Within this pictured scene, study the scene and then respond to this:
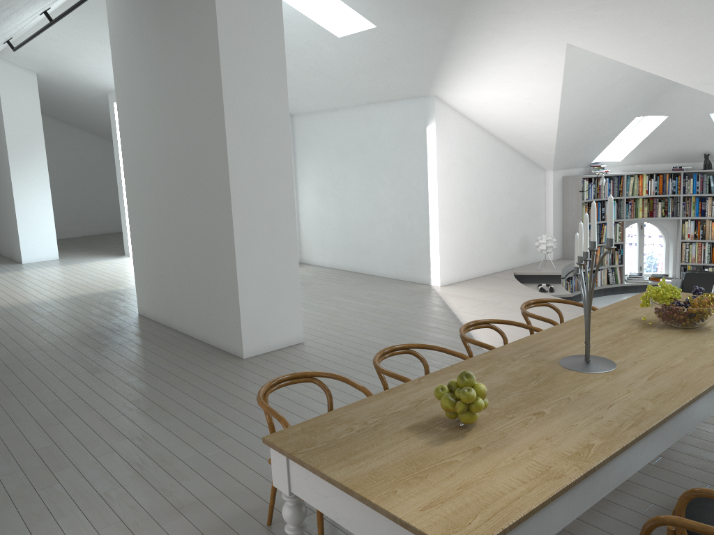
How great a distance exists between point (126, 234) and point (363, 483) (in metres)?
11.9

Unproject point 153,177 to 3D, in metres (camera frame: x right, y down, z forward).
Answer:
(-2.29, -0.81, 6.96)

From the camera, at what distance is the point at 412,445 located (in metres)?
2.29

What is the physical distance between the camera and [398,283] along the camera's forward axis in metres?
9.00

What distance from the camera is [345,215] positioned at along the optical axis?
10031 millimetres

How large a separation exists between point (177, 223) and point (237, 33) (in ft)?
7.09

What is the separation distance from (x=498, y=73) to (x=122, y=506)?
5850mm

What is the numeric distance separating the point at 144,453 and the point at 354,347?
2475 mm

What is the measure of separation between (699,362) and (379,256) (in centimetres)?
667

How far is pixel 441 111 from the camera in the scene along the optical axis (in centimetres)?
836

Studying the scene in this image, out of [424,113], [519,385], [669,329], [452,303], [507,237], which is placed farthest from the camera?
[507,237]

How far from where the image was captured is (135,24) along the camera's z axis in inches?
267

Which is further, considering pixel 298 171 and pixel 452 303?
pixel 298 171

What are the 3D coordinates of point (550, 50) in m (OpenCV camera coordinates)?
(1.98, -2.03, 6.32)

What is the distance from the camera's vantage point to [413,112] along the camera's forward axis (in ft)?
28.2

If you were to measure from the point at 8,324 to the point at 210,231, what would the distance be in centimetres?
351

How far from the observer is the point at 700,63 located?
19.1 feet

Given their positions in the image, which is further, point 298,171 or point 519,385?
point 298,171

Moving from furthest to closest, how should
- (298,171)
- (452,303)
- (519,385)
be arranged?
(298,171), (452,303), (519,385)

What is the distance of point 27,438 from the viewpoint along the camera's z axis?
4.38 m

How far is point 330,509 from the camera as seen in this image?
217cm

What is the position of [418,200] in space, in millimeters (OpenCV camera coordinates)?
(871, -688, 8727)

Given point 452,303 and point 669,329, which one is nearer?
point 669,329
